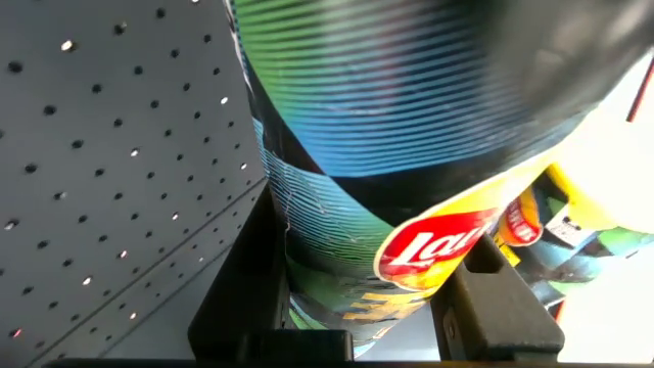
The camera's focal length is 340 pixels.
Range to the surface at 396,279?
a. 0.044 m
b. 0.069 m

b. 0.069 m

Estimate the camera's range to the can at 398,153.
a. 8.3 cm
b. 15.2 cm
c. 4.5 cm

c. 4.5 cm

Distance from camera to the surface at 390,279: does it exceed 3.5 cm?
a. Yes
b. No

a. Yes

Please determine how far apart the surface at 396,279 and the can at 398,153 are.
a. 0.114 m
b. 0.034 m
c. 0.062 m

b. 0.034 m

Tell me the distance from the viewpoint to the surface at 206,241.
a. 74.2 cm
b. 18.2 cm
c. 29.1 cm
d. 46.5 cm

c. 29.1 cm

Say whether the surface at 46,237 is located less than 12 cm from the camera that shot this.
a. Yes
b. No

b. No

